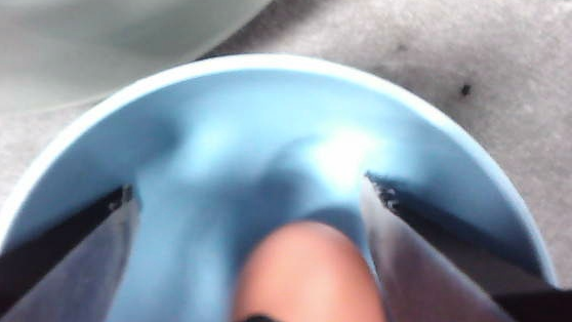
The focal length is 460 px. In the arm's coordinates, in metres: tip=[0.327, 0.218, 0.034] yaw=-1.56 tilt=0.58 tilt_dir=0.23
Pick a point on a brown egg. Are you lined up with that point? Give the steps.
Brown egg: at (311, 284)
Where the gripper would land: (254, 197)
Error right in the picture: about 0.017 m
Error up in the picture: about -0.019 m
Picture right, in the arm's axes = (cos(yaw), sin(yaw)) = (cos(-1.56), sin(-1.56)) = (0.011, -1.000)
Picture up, in the arm's axes = (-sin(yaw), cos(yaw)) = (1.000, 0.011)
Move = error right * picture right + error up * picture up = 0.017 * (0.011, -1.000) + (-0.019) * (1.000, 0.011) = (-0.019, -0.017) m
New position = tip + move = (0.327, 0.218) + (-0.019, -0.017) = (0.308, 0.201) m
Distance to move = sqrt((-0.019)^2 + (-0.017)^2) = 0.025 m
Lined up (within 0.02 m)? 0.025 >= 0.02, so no
